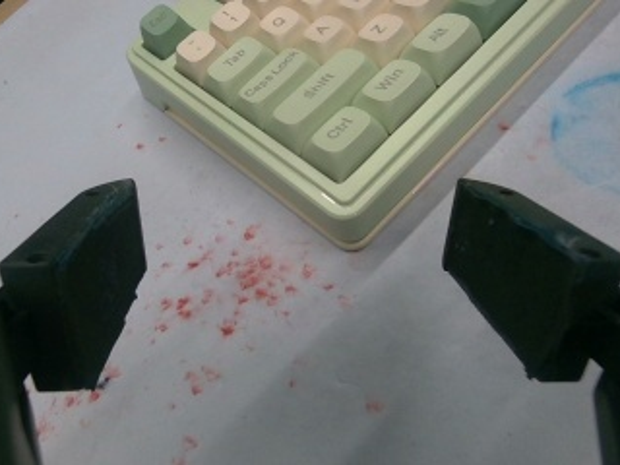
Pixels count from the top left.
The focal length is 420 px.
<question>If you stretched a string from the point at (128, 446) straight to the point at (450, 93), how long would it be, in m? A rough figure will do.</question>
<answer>As the crow flies, the point at (128, 446) to the point at (450, 93) is 0.15 meters.</answer>
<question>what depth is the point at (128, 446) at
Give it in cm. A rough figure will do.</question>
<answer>The camera is separated from the point at (128, 446) by 13 centimeters.</answer>
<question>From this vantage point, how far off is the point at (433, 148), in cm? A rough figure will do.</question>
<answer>From the lens, the point at (433, 148) is about 14 centimeters away.</answer>
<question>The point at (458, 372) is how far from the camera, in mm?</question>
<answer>Measured from the camera, the point at (458, 372) is 117 millimeters away.</answer>
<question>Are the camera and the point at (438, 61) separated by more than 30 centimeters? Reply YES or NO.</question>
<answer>NO</answer>
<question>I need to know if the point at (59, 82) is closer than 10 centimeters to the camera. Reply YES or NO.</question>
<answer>NO</answer>
